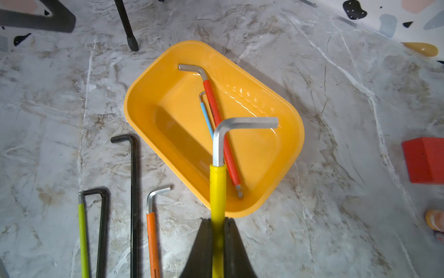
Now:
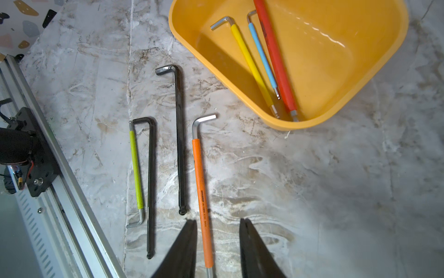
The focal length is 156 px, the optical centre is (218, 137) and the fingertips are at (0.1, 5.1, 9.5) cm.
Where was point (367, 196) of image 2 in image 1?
[294, 259]
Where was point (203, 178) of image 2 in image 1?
[157, 254]
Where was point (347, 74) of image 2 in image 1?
[276, 154]
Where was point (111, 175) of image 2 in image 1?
[52, 256]
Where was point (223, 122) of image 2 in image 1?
[178, 193]
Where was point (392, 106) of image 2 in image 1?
[307, 180]
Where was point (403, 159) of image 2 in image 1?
[317, 226]
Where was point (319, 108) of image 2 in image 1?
[258, 182]
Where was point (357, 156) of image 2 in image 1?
[286, 224]
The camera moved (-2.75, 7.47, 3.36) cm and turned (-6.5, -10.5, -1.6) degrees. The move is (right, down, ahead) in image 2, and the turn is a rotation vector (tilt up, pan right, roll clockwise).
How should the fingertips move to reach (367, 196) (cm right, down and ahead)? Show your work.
Match in image 1: (294, 259)
Lens distortion: small, but non-square pixels can throw off triangulation
Depth by eye: about 17.6 cm
Right of the camera: about 16.8 cm
Down from the camera: about 6.1 cm
From the fingertips = (right, down, depth) - fingertips = (16.8, 6.1, 17.6) - (0.1, 5.1, 9.5) = (16.7, 1.0, 8.1) cm
Would the fingertips close on that exact spot? no
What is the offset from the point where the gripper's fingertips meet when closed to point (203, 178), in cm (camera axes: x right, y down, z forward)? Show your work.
Match in image 1: (157, 254)
Lens distortion: small, but non-square pixels can throw off triangulation
Depth by eye: about 22.4 cm
Right of the camera: about -2.2 cm
Down from the camera: about 5.4 cm
From the fingertips = (right, down, depth) - fingertips = (-2.2, 5.4, 22.4) - (0.1, 5.1, 9.5) = (-2.3, 0.3, 12.9) cm
Would the fingertips close on that exact spot? no
